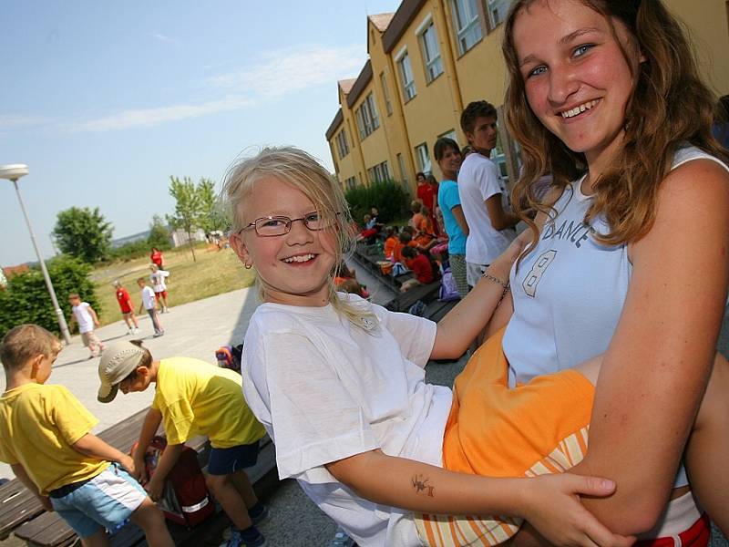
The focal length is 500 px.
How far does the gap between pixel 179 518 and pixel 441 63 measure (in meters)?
13.3

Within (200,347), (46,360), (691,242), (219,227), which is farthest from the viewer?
(200,347)

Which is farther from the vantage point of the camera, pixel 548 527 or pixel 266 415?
pixel 266 415

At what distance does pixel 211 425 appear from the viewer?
135 inches

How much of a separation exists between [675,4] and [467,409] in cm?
743

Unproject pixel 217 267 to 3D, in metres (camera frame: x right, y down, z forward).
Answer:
(-8.53, -0.34, 29.12)

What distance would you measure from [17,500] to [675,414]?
5116 mm

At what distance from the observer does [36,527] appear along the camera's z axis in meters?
3.73

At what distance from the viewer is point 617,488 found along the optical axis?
95 cm

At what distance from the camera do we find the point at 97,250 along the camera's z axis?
6912cm

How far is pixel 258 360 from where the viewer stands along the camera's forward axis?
132 cm

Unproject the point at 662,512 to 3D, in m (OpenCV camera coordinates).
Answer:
(0.61, 0.49, 1.02)

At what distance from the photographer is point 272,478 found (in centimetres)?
414

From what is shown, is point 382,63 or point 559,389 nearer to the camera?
point 559,389

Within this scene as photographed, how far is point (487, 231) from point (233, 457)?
256 centimetres

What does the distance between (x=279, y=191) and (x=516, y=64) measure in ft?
2.65

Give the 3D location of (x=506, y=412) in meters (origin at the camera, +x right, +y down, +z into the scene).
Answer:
(0.31, 0.31, 1.11)

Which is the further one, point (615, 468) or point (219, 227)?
point (219, 227)

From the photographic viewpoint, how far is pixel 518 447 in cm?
108

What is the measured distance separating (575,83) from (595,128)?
0.12 meters

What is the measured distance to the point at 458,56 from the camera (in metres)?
12.6

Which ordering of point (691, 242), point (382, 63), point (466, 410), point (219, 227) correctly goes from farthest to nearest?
point (382, 63) → point (219, 227) → point (466, 410) → point (691, 242)

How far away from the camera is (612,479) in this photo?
37.6 inches
